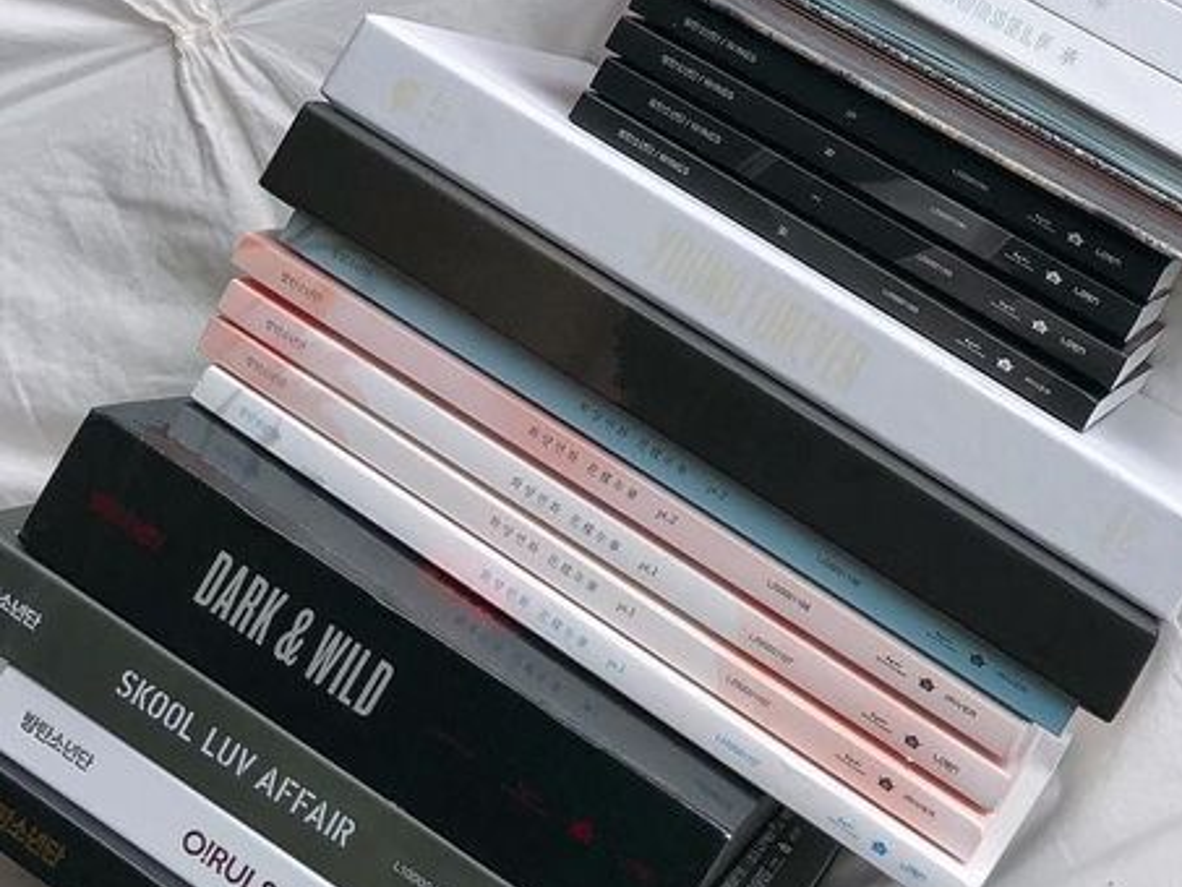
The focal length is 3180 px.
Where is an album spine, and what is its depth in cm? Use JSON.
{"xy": [802, 322], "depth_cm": 75.2}
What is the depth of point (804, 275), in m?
0.76
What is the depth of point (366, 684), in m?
0.76
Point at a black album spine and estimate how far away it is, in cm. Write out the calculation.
Position in the image: (716, 410)
Edges: (285, 136), (1138, 669)
Span in pixels = √((1138 - 285)² + (669 - 136)²) = 1006 px
True span ≈ 23.8 cm
Depth = focal length × true span / span in pixels = 3180 × 23.8 / 1006 = 75.2 cm
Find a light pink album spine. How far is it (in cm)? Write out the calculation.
Position in the image: (643, 515)
Edges: (236, 249), (1011, 773)
Span in pixels = √((1011 - 236)² + (773 - 249)²) = 936 px
True span ≈ 22.5 cm
Depth = focal length × true span / span in pixels = 3180 × 22.5 / 936 = 76.4 cm
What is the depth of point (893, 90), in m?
0.77
